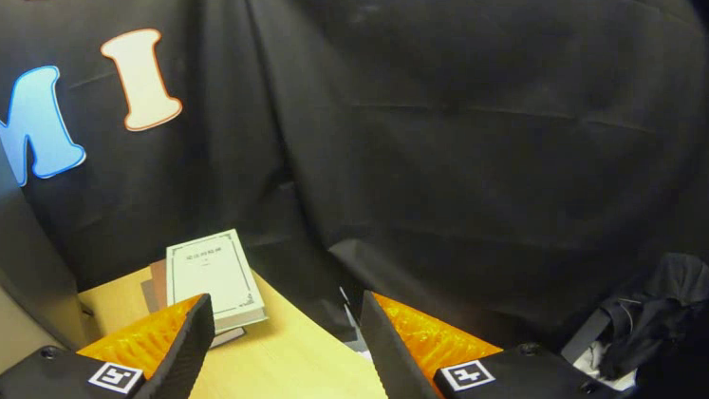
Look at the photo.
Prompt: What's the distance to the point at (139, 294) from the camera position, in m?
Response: 0.593 metres

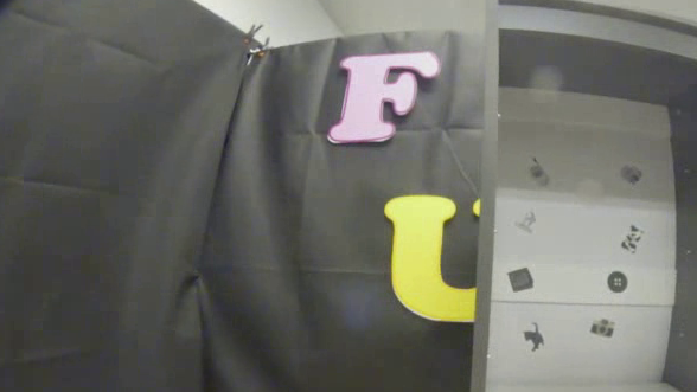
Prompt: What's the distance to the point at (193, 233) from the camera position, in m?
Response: 1.003 metres

